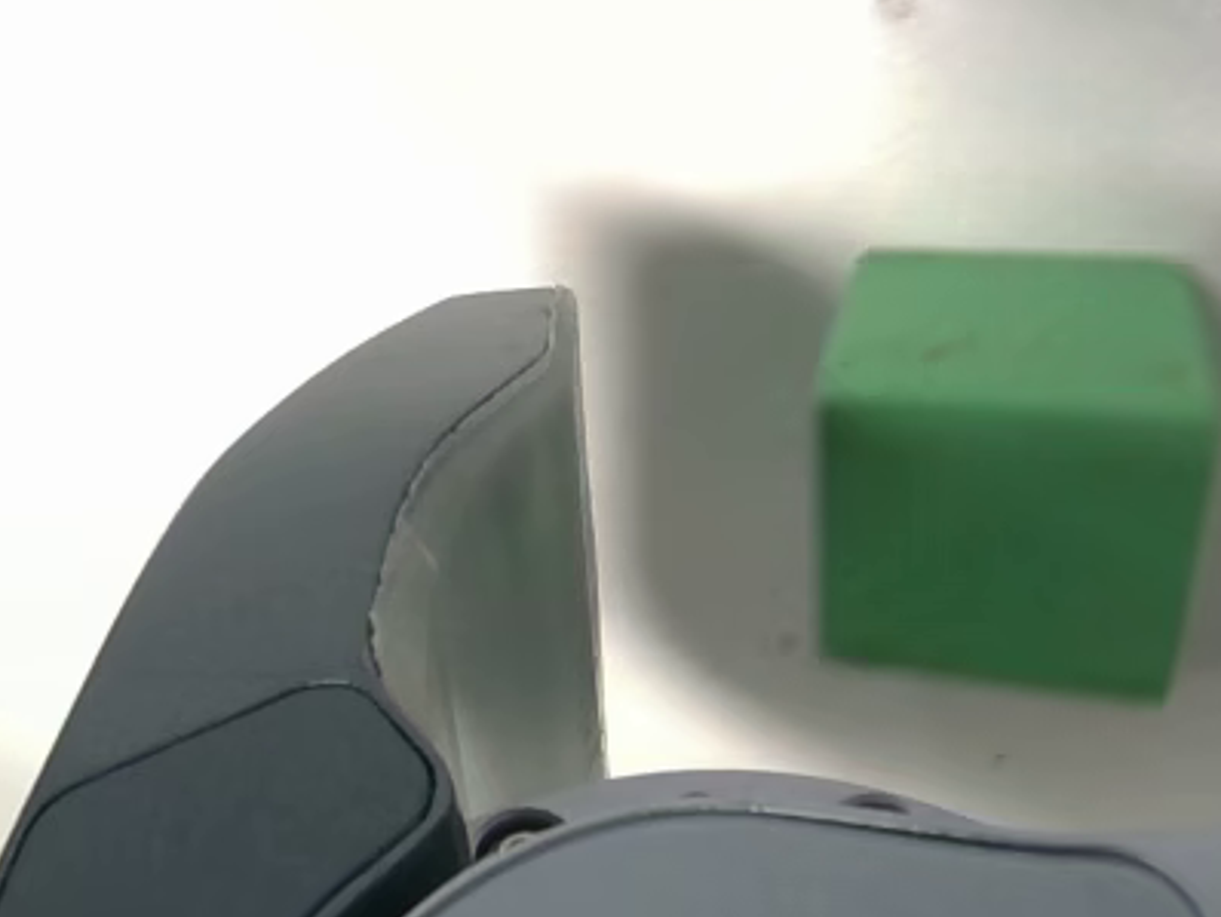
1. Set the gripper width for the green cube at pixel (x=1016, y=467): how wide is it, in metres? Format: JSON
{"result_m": 0.040}
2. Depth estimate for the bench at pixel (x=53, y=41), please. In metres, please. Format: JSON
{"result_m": 0.186}
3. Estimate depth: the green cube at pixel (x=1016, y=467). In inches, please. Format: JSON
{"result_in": 5.0}
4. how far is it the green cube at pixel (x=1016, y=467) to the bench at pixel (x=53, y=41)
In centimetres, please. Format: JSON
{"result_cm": 15.4}
